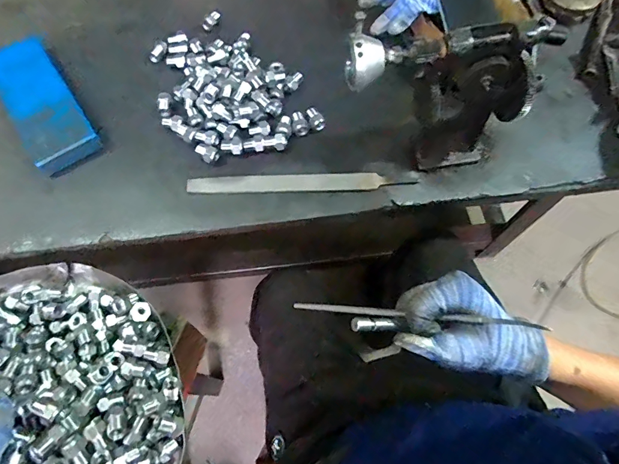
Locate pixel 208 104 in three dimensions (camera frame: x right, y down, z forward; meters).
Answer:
(-0.143, -0.179, 0.551)

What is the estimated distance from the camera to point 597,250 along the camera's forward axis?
107.2 centimetres

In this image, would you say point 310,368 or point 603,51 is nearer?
point 310,368

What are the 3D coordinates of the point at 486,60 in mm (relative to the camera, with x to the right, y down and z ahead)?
(181, -178, 431)

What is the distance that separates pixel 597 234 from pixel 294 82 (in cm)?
90.5

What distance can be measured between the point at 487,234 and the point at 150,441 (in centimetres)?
92.3

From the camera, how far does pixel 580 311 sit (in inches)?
44.91

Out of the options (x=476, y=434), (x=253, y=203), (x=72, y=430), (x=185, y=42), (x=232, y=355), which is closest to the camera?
(x=476, y=434)

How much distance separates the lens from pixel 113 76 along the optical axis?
593 mm

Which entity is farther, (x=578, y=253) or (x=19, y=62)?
(x=578, y=253)

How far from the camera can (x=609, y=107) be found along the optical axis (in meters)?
0.589

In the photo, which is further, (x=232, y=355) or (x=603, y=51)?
(x=232, y=355)

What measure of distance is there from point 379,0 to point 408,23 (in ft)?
0.230

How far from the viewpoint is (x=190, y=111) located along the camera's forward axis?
1.834 ft

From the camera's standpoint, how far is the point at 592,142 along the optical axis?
1.905 feet

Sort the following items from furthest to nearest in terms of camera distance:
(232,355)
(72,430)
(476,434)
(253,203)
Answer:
(232,355)
(253,203)
(72,430)
(476,434)

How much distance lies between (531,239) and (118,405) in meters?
1.047

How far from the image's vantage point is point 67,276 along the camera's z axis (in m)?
0.496

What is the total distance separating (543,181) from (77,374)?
62.5cm

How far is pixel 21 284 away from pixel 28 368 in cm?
12.3

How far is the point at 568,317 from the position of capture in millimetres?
1151

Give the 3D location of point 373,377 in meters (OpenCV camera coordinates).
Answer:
(0.081, 0.190, 0.525)

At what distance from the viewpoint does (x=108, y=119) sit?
22.24 inches
